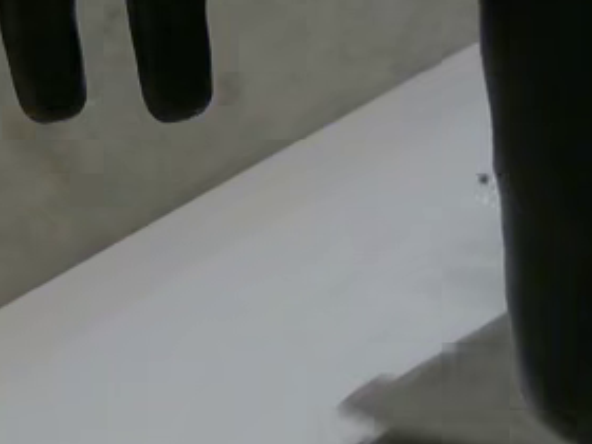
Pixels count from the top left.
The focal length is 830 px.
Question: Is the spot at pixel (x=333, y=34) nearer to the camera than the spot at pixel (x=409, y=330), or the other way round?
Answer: the spot at pixel (x=409, y=330)

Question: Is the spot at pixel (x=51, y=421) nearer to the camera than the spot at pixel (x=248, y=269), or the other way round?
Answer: the spot at pixel (x=51, y=421)

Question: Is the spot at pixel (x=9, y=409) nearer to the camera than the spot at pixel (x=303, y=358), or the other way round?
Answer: the spot at pixel (x=303, y=358)

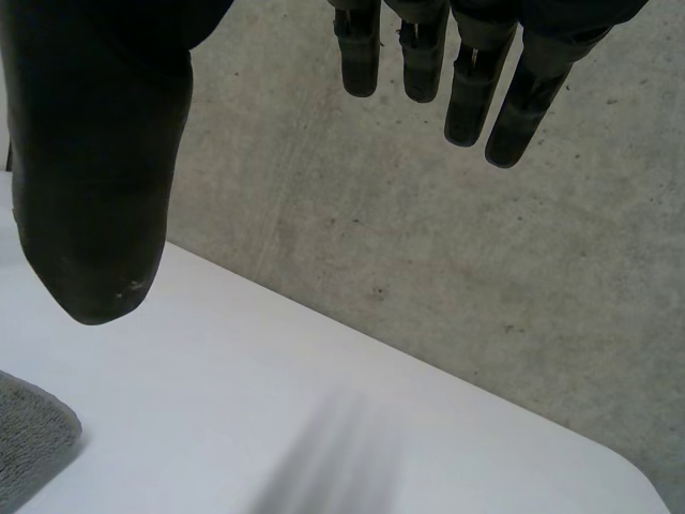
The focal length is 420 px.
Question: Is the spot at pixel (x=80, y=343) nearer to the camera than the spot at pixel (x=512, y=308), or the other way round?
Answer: the spot at pixel (x=80, y=343)

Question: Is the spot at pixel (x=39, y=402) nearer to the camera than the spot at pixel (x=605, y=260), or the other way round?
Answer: the spot at pixel (x=39, y=402)

